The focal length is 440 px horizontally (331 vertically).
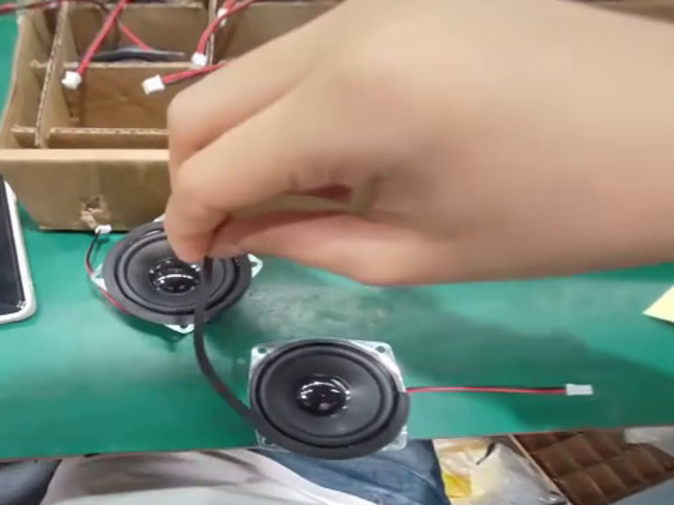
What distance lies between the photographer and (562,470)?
982 mm

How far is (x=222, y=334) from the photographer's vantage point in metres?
0.22

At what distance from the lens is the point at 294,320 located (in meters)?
0.24

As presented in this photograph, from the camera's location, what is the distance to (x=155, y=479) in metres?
0.27

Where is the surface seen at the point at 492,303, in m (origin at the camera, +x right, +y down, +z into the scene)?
(0.078, 0.039, 0.280)

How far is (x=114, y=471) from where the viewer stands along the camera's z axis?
0.889ft

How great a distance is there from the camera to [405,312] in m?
0.26

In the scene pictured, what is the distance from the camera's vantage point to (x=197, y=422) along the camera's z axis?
196 mm

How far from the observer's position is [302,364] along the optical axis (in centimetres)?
20.0

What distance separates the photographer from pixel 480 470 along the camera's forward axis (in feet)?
2.62
